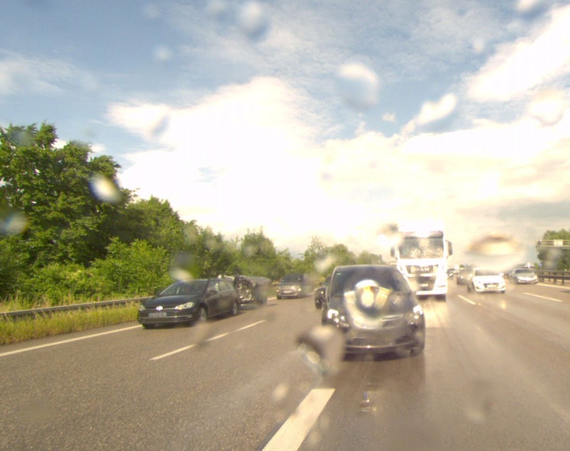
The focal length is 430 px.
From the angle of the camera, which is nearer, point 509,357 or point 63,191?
point 509,357

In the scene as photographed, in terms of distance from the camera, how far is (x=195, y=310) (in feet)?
45.5

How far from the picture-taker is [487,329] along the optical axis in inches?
389

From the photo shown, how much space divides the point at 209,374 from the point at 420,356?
364cm

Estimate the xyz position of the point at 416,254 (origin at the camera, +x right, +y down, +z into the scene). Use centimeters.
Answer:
(697, 144, 2164)

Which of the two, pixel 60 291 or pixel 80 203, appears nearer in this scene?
pixel 60 291

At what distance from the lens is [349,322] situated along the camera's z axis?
22.2 feet

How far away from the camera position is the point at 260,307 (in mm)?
19657

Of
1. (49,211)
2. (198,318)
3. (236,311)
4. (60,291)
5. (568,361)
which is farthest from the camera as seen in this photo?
(49,211)

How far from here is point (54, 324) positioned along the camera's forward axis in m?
14.3

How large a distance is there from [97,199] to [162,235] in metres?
7.84

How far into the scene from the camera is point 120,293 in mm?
22942

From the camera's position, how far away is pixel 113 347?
11598 mm

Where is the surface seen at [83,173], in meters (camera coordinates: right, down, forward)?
(-9.75, -2.46, 26.80)

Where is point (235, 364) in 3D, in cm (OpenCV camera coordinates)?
(-79, 255, 816)

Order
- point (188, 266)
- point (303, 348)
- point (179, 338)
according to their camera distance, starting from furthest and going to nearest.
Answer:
point (188, 266), point (179, 338), point (303, 348)

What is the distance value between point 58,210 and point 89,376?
19.4 meters

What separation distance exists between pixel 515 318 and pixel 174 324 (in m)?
9.97

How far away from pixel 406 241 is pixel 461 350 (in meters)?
12.7

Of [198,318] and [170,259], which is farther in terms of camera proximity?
[170,259]

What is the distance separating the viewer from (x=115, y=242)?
29.0 metres

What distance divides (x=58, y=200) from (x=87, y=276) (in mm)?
5747

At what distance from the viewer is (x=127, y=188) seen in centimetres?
3405
